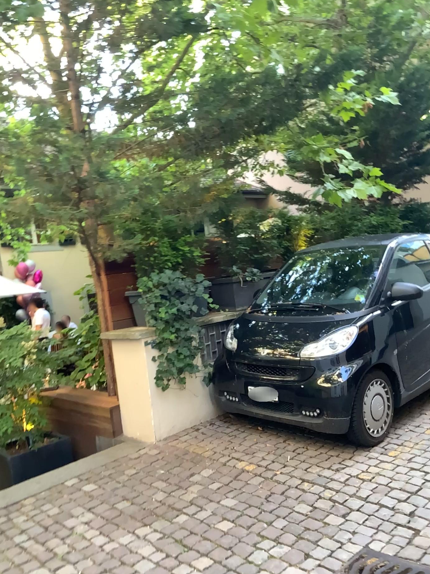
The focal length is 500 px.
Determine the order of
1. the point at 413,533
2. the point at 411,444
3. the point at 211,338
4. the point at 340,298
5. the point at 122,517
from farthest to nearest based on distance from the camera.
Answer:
the point at 211,338
the point at 340,298
the point at 411,444
the point at 122,517
the point at 413,533

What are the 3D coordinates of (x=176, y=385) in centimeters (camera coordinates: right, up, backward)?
(-33, -85, -435)

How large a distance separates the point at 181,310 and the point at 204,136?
1524mm

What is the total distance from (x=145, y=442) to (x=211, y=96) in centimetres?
290

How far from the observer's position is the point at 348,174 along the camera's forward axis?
15.2 ft

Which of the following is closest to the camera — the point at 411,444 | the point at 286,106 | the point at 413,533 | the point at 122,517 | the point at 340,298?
the point at 413,533

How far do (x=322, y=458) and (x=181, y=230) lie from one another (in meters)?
2.34

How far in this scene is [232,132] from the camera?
4.36 m

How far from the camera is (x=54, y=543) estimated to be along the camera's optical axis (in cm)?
277

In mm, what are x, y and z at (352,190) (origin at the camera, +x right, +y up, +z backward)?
(1249, 873, -4552)

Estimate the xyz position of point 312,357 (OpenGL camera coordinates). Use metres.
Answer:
(0.70, -0.50, -3.58)

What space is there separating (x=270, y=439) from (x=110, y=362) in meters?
1.62

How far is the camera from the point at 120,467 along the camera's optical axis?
12.2ft

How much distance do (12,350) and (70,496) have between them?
1.66 m

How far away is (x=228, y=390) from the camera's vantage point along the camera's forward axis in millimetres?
4332

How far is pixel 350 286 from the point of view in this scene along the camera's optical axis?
4.25 meters

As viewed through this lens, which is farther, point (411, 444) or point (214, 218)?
point (214, 218)

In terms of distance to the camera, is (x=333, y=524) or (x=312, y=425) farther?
(x=312, y=425)

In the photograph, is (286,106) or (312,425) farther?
(286,106)

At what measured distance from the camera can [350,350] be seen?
3660 mm

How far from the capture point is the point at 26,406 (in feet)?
14.9

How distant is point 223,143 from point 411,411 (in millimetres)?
2768

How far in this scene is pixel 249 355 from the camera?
4.01 m
